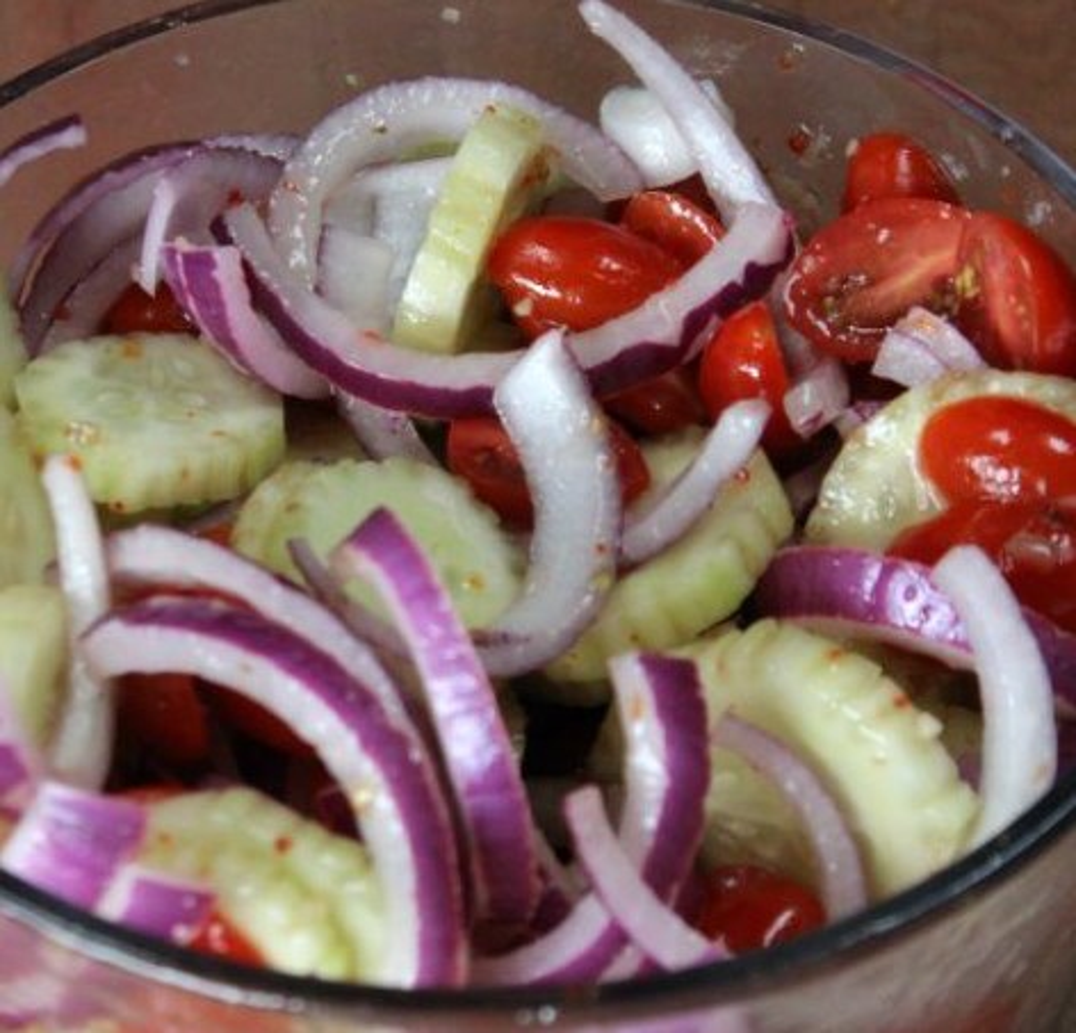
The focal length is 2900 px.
the cherry tomato located at (507, 475)–the sliced onion strip located at (1004, 689) distance: 7.6 cm.
the red onion slice located at (484, 370)–the cucumber slice located at (849, 742) distance: 7.7 cm.
the spot at pixel (678, 293)–the spot at pixel (833, 669) distance: 7.2 cm.
the spot at pixel (261, 641)–the spot at pixel (757, 568) distance: 7.2 cm.
the cucumber slice located at (849, 742) distance from lens: 32.7 cm.
